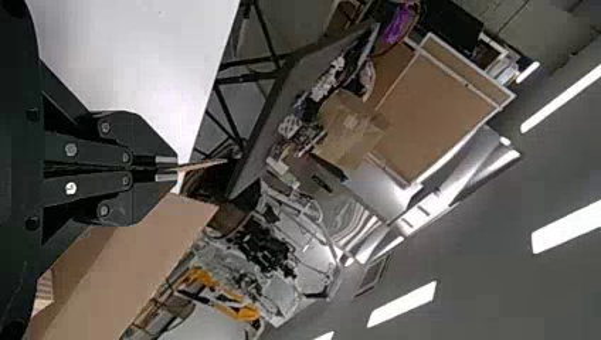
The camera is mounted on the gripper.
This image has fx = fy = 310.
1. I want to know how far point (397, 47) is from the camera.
2.8 m
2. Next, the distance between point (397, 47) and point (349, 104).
1.6 m
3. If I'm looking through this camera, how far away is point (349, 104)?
1.5 m
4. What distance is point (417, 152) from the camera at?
3.1 m
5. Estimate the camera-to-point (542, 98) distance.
4.3 m
